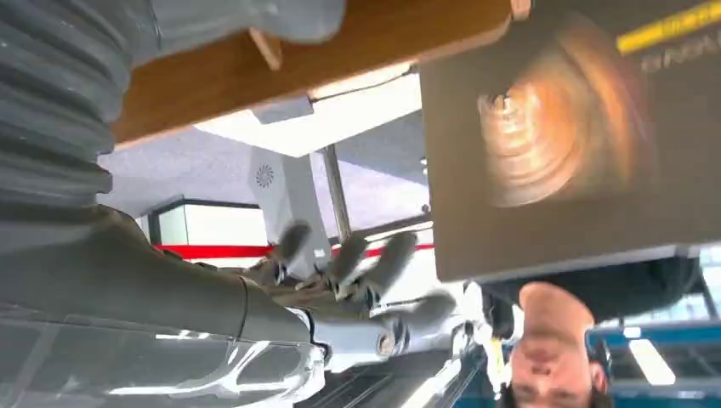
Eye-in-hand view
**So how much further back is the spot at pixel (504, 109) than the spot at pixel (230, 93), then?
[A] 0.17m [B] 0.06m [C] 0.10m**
C

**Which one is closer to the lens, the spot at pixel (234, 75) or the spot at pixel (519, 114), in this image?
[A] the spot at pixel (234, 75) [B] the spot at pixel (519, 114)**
A

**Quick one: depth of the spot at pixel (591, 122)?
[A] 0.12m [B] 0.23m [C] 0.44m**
B

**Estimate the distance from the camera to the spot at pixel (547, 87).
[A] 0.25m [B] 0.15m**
A

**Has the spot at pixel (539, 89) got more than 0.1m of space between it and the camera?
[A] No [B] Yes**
B

